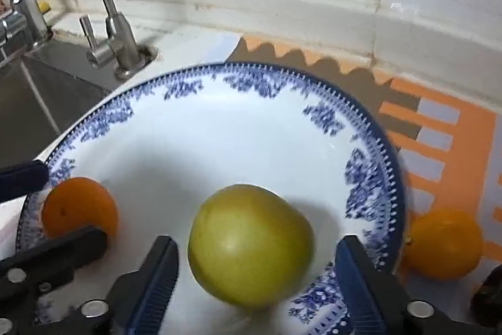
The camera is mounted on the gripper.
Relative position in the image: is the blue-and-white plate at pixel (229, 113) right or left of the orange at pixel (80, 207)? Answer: Right.
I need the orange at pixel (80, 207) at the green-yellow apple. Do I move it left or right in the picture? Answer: Right.
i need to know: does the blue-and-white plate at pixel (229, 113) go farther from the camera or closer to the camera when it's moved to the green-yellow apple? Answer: Closer.
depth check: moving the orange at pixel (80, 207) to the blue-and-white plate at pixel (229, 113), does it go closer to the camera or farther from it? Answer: Farther.
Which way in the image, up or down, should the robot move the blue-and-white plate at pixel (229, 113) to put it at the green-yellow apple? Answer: Down.
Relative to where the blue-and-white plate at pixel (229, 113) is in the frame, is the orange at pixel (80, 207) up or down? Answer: Down.
